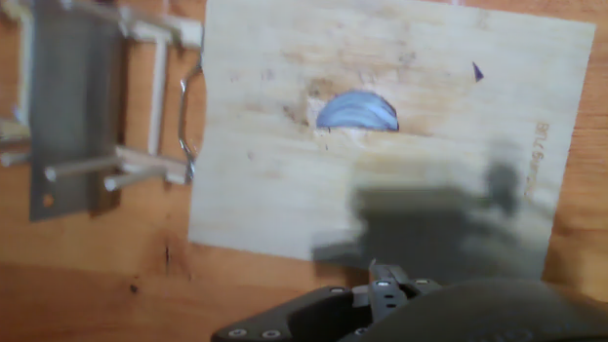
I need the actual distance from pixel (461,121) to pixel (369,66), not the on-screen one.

The distance is about 94 mm.

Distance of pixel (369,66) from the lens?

Somewhere near 387 mm.

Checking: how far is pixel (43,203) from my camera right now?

Depth: 365 mm.

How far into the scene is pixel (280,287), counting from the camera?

435 mm, roughly.

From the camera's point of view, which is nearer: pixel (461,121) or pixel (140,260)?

pixel (461,121)

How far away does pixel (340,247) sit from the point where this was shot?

Its depth is about 416 mm.

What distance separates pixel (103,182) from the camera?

Maybe 421 mm.

